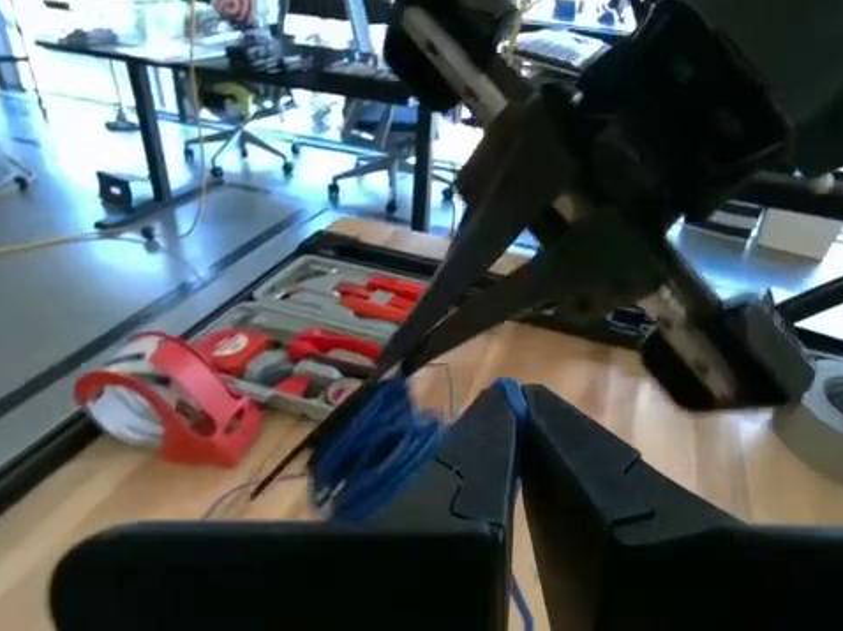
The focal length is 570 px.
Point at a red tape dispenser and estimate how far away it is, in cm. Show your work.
Position in the image: (159, 400)
Edge pixels: (115, 358), (233, 464)
Size in the image = sqrt((233 - 115)**2 + (464 - 358)**2) = 159 px
True size ~ 12.3 cm
Depth = focal length * true size / size in the image = 570 * 12.3 / 159 = 44.1 cm
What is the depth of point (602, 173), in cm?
18.1
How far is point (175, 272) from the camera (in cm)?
244.3
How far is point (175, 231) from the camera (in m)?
2.783
